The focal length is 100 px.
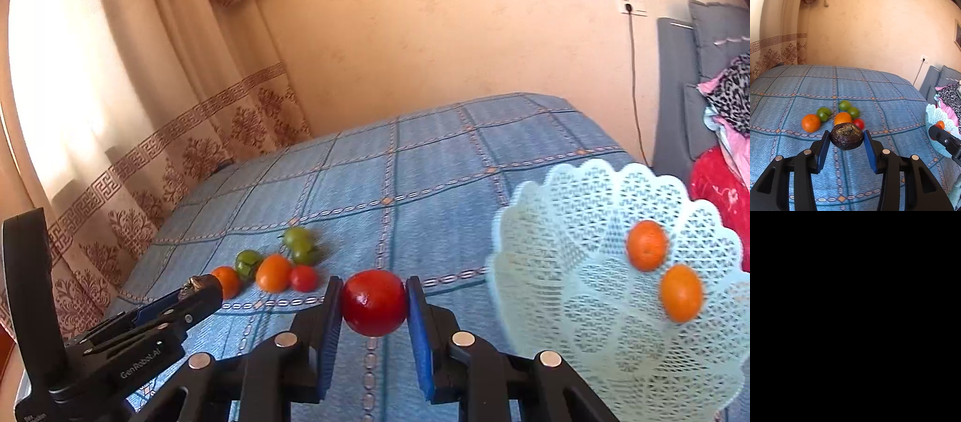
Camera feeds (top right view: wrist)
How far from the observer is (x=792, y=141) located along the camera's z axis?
0.159m

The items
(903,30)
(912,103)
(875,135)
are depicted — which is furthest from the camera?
(903,30)

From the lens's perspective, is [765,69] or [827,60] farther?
[827,60]

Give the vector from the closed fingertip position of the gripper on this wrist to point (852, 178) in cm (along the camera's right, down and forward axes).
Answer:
(1.0, 9.0, 1.0)

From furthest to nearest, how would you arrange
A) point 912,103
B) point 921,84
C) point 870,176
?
point 921,84
point 912,103
point 870,176

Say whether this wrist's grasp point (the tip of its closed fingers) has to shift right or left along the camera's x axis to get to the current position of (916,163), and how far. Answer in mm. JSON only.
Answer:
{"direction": "right", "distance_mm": 62}

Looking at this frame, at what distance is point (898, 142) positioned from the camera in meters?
0.216

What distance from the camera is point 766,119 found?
0.169 meters

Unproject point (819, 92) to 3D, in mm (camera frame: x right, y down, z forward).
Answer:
(-112, -40, 291)

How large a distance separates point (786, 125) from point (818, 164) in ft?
0.543

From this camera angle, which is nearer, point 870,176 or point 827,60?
point 870,176

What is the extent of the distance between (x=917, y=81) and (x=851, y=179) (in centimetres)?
163.0

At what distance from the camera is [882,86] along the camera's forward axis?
0.403m

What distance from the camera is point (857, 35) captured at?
0.864m

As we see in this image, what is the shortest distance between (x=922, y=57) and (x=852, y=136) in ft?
5.073

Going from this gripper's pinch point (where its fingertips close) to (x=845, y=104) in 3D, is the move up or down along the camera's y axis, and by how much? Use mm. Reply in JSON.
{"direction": "up", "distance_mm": 40}

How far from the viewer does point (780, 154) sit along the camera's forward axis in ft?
0.421

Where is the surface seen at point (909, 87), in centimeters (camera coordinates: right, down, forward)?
(28.7, -9.5, 46.4)

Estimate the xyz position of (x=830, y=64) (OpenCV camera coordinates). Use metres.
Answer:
(-0.277, -0.471, 1.038)

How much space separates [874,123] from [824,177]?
17.1 cm

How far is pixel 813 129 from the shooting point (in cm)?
17.9

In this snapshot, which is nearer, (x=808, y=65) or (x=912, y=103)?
(x=912, y=103)

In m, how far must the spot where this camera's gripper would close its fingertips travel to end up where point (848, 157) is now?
0.072

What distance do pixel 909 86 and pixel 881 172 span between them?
0.527 metres

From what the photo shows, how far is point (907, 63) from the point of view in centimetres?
112.5

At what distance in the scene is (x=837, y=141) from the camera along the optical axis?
0.106 metres

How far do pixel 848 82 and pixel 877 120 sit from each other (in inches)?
7.75
